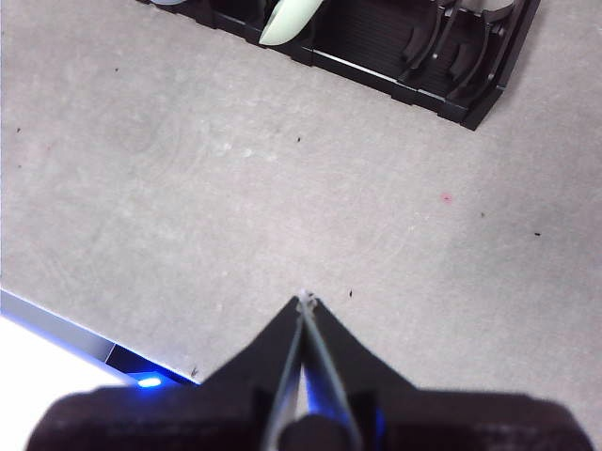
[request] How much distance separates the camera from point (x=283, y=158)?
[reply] 17.2in.
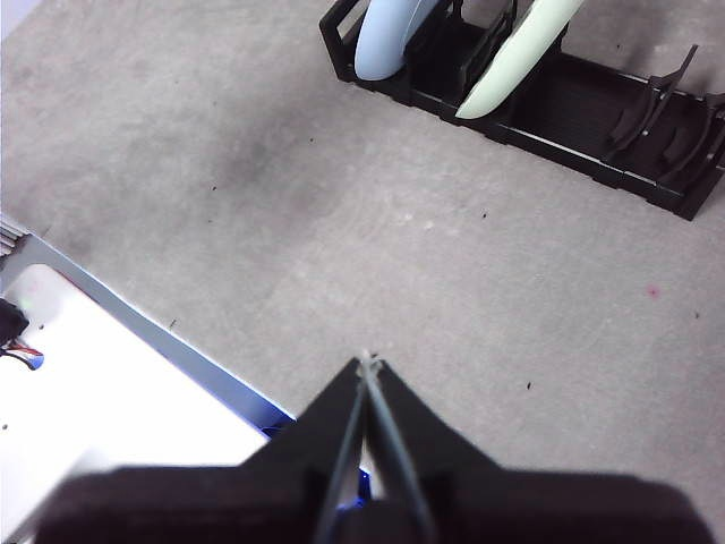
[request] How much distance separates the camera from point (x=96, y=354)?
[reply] 20.7in.
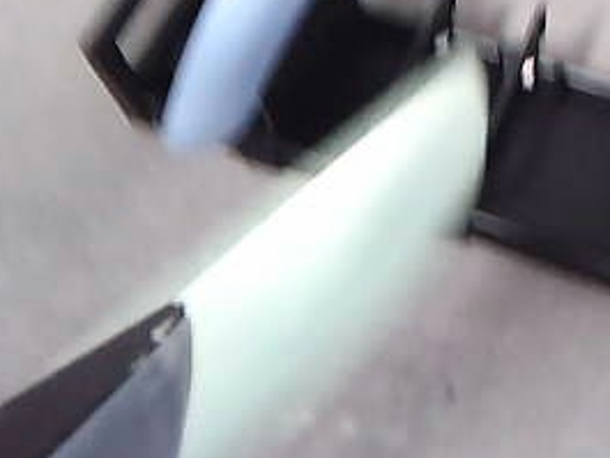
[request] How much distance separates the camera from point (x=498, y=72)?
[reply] 22.6in.
